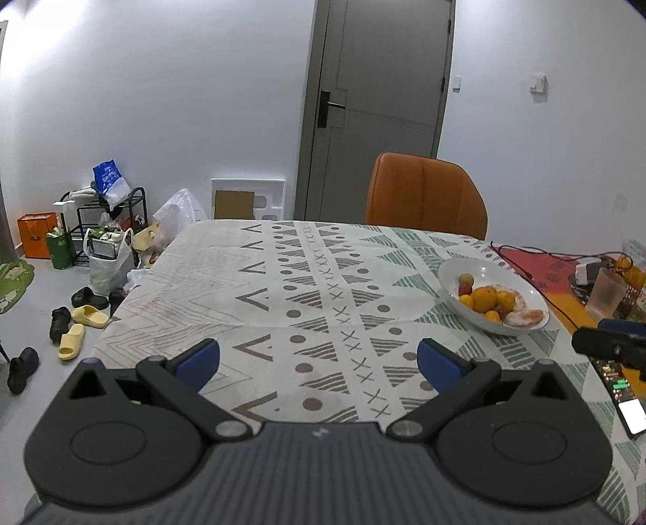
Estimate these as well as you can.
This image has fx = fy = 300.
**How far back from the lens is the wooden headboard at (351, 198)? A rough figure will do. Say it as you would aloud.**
Wooden headboard not visible.

**Locate the tablecloth with one point.**
(283, 291)

